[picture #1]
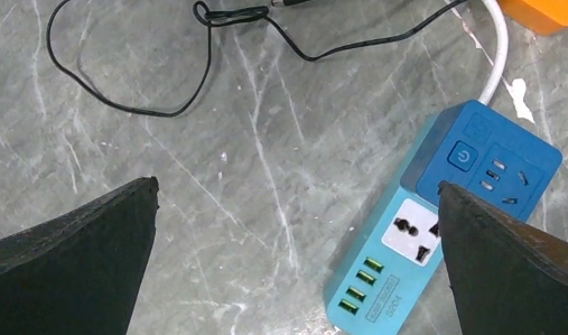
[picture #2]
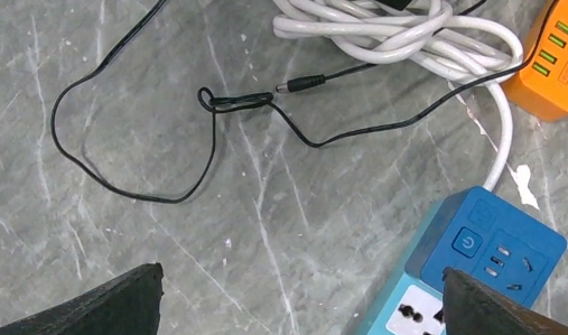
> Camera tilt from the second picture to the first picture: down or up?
down
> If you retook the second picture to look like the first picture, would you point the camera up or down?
down
